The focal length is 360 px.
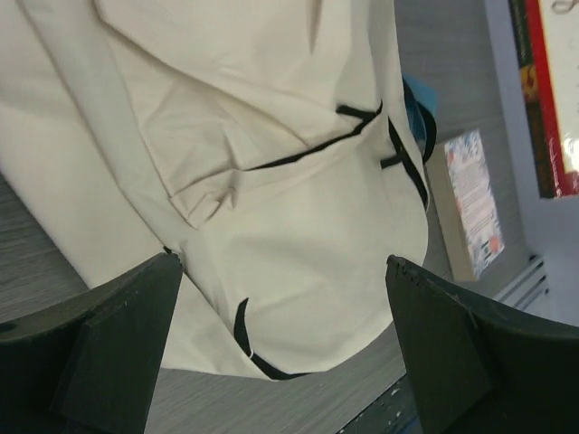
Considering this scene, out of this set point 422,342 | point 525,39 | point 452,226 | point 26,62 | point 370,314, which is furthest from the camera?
point 525,39

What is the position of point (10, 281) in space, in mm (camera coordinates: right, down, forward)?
(-175, 39, 219)

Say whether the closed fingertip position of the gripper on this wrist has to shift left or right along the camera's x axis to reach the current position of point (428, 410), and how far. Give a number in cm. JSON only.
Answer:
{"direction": "right", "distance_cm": 4.5}

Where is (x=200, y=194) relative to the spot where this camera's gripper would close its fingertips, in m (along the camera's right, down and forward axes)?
(-0.064, -0.036, 0.118)

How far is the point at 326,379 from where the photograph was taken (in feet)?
1.194

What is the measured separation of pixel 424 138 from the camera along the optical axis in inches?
17.53

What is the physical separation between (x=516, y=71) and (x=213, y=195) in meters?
0.643

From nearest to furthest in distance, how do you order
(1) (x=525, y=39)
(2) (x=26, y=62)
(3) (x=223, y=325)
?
(2) (x=26, y=62) < (3) (x=223, y=325) < (1) (x=525, y=39)

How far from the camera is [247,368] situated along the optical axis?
26.5 cm

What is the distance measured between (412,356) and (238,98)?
0.203 meters

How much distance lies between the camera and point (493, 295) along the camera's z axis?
0.584m

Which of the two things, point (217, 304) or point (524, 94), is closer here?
point (217, 304)

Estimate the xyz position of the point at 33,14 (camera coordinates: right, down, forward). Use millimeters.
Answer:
(-125, -99, 170)

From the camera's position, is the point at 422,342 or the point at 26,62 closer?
the point at 422,342

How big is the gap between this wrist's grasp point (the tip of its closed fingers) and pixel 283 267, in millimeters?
163

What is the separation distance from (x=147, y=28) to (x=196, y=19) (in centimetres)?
3.6

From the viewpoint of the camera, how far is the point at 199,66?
0.762ft

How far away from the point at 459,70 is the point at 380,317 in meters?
0.437

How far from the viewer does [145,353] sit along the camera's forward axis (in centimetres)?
11.3

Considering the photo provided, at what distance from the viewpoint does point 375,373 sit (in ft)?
1.340

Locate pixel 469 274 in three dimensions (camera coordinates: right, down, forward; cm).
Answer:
(25.5, 7.9, 50.1)

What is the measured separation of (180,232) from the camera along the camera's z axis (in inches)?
10.36

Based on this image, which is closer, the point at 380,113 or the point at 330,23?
the point at 330,23

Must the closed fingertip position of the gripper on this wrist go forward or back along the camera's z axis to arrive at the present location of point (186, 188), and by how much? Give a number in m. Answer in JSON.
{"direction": "forward", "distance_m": 0.111}

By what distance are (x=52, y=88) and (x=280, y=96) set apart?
0.149 m

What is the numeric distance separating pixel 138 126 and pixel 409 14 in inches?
16.88

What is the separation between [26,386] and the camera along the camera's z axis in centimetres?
6.2
